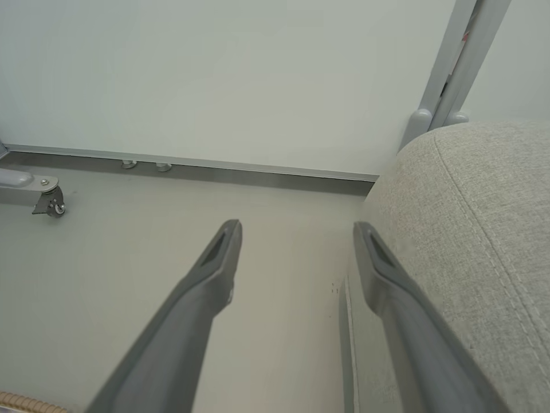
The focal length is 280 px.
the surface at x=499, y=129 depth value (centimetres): 24.1
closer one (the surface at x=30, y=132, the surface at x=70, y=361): surface at x=70, y=361
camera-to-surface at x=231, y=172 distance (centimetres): 74.0
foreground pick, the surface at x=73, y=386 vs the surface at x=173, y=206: surface at x=73, y=386
